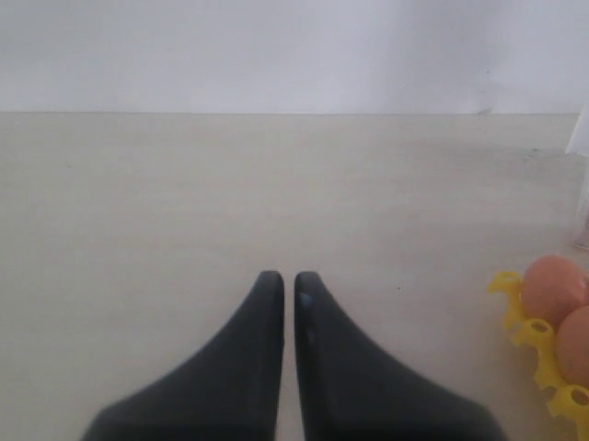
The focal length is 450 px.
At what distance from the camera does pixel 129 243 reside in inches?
16.41

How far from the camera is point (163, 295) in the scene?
362 mm

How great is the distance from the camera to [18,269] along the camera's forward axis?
384 millimetres

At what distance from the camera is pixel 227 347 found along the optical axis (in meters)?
0.080

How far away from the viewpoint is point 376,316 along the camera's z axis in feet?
1.136

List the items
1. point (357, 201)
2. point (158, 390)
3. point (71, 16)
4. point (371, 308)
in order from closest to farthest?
point (158, 390) → point (371, 308) → point (357, 201) → point (71, 16)

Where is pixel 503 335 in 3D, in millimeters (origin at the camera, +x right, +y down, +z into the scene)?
(153, 99, 332)

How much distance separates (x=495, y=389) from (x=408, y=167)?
30.1 centimetres

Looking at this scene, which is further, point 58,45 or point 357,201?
point 58,45

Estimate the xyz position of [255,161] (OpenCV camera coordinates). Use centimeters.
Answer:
(-4.6, -4.7, 55.1)

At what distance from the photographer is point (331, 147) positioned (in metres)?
0.586

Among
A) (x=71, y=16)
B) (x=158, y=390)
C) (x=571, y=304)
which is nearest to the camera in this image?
(x=158, y=390)

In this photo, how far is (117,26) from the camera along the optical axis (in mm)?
592

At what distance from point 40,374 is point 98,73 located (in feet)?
1.479

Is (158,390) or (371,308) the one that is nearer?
(158,390)

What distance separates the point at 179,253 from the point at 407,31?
43.0 centimetres

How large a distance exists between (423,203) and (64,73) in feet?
1.666

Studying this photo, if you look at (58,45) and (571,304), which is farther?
(58,45)

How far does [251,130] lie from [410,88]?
0.240 m

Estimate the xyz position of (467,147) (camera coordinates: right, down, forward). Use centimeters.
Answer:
(22.8, -6.9, 59.6)

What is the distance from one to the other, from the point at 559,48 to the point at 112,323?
666 millimetres

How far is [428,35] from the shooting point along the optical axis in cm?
62.0

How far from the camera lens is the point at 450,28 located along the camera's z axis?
61.7 cm
